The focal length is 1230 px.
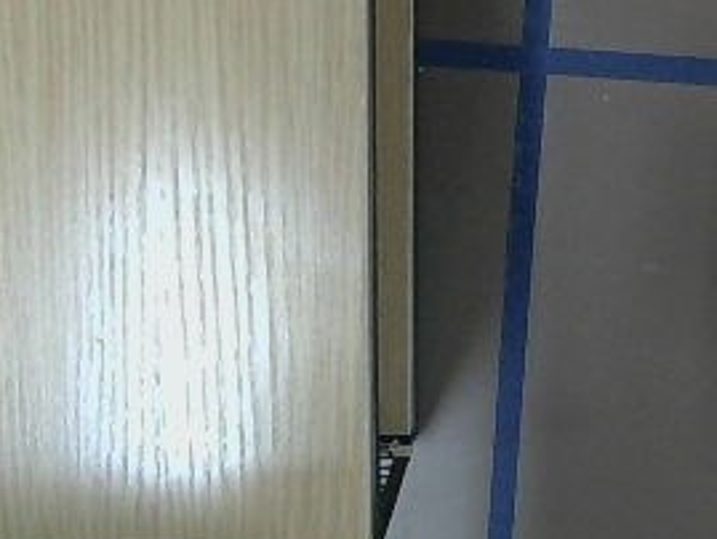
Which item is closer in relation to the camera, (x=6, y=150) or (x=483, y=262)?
(x=6, y=150)

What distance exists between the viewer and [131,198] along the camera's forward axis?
39.4 centimetres

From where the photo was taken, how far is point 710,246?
0.465m

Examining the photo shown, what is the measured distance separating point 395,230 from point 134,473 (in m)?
0.121

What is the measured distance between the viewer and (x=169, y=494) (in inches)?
15.86

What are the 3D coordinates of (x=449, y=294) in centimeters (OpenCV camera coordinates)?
(3.5, 1.0, 47.3)

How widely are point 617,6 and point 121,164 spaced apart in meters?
0.195

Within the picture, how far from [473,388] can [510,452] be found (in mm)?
30

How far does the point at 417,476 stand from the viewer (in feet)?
1.570

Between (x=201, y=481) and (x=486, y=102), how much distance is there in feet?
0.582

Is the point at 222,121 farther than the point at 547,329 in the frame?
No

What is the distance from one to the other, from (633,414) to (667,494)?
35 millimetres

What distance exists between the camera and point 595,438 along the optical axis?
0.473 metres

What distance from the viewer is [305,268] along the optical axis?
401mm

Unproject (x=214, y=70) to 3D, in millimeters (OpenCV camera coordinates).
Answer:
(-43, -61, 395)

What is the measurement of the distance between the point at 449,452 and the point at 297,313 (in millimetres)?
109

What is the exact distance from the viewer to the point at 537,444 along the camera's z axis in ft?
1.556

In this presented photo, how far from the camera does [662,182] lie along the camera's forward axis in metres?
0.466

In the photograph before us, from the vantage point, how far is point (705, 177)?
0.464m

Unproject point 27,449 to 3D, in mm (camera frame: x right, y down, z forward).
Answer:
(-103, 57, 400)
